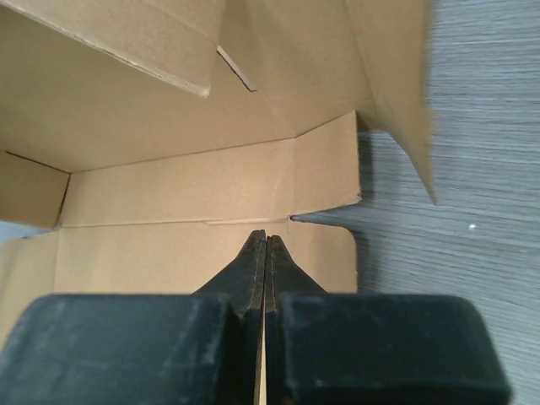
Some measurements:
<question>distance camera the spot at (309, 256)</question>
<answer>~0.220m.</answer>
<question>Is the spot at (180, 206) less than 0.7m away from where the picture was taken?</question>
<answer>Yes.</answer>
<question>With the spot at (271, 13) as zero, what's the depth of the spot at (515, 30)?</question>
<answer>~0.056m.</answer>
